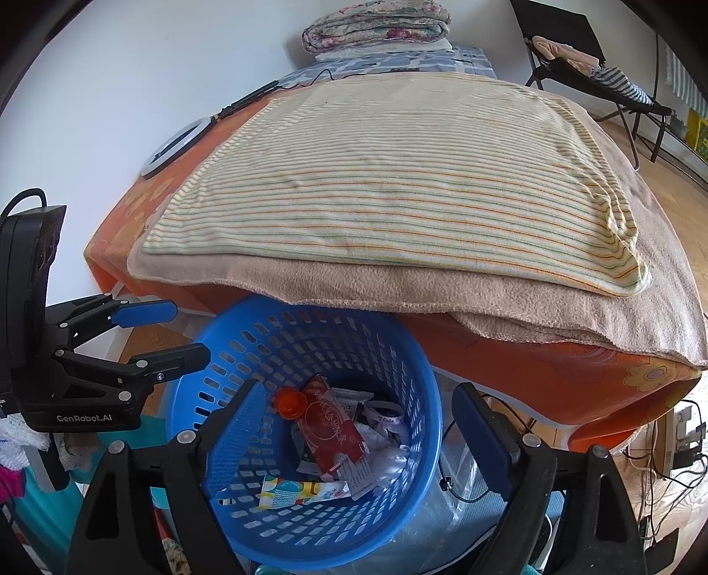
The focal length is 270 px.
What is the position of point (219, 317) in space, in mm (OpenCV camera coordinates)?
(-139, 10, 253)

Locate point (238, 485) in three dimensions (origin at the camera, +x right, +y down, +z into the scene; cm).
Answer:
(-13.0, 19.7, 23.4)

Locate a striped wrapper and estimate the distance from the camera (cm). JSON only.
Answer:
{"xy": [301, 488], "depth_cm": 24.9}

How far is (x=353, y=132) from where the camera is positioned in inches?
10.71

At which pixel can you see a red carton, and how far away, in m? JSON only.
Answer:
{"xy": [329, 431], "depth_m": 0.336}

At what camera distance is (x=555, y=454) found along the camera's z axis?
5.8cm

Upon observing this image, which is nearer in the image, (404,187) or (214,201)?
(404,187)

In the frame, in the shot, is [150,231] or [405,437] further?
[405,437]

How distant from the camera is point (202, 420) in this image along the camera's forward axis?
0.245m

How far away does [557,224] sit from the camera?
0.514 ft

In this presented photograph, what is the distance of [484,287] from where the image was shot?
14.7 cm

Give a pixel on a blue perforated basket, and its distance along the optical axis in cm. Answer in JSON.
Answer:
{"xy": [248, 327], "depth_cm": 27.8}

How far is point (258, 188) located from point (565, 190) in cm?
29.9

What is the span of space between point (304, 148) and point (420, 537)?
21.71 inches

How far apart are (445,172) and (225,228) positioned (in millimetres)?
204

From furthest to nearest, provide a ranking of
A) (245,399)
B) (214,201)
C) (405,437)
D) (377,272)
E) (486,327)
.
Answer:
(405,437) > (214,201) > (377,272) > (486,327) > (245,399)

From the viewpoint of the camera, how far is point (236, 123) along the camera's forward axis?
1.604 feet

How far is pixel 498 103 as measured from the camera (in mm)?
269

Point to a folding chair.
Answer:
(568,31)

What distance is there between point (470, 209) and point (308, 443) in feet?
1.151

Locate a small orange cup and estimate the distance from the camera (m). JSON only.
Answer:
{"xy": [290, 402], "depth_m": 0.369}

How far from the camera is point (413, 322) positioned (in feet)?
0.674
